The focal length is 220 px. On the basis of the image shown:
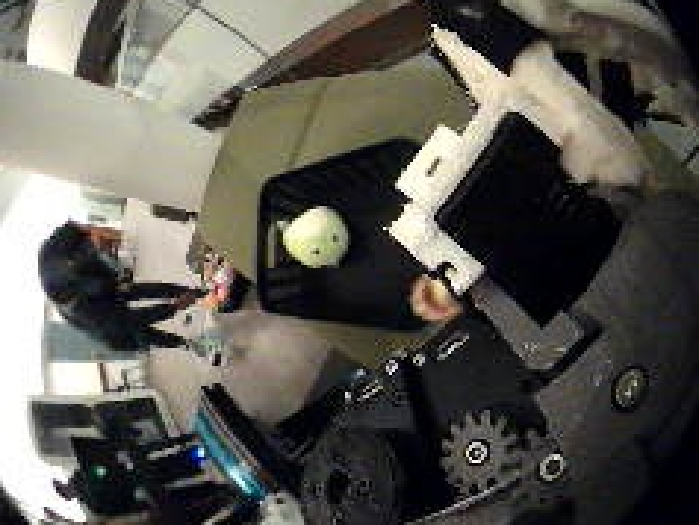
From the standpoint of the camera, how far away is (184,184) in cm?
105.3

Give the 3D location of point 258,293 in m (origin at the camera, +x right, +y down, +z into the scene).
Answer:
(-0.197, 0.071, 0.459)

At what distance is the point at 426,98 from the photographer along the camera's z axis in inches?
17.03

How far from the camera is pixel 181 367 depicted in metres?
1.97

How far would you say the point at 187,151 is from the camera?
0.97 meters

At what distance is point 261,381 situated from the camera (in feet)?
4.24

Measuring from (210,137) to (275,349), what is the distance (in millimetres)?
1355

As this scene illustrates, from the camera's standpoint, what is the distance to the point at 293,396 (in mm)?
1157

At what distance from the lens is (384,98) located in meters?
0.48

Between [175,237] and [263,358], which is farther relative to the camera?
[175,237]

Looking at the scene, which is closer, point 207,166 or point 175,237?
point 207,166

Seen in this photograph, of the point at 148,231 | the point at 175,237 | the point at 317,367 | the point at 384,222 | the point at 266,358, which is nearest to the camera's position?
the point at 384,222

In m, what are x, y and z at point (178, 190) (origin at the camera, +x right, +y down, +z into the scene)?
(-1.014, -0.414, 1.043)

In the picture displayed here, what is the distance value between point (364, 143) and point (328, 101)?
0.22m

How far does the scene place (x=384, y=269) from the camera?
0.47 meters

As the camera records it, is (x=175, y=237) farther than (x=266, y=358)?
Yes

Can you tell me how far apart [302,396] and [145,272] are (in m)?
3.96

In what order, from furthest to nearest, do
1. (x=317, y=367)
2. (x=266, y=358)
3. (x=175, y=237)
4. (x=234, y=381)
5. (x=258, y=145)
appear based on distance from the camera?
(x=175, y=237)
(x=234, y=381)
(x=266, y=358)
(x=317, y=367)
(x=258, y=145)

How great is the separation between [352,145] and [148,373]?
4.96m

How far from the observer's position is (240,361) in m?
1.40

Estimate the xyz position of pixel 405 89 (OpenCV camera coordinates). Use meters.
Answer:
(0.154, -0.429, 0.457)

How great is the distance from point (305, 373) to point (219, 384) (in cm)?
81.8

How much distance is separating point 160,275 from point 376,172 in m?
3.62
